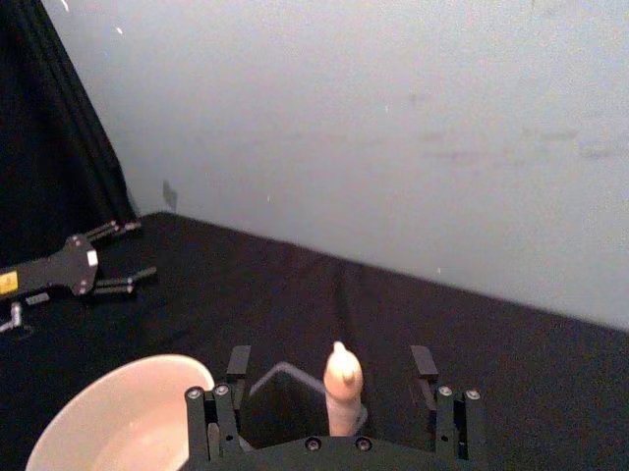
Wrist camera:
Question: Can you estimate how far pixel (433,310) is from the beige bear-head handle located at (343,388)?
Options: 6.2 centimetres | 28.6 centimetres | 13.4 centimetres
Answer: 28.6 centimetres

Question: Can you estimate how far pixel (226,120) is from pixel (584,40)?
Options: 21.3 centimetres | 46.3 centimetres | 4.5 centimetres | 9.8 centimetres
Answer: 46.3 centimetres

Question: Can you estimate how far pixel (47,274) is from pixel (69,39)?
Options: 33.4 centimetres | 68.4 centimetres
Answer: 68.4 centimetres

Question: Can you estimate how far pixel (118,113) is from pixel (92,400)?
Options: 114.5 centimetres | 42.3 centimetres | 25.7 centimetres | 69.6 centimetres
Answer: 69.6 centimetres

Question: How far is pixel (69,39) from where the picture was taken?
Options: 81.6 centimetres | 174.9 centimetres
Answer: 81.6 centimetres

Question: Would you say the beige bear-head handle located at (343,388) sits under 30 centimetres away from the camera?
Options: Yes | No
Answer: Yes

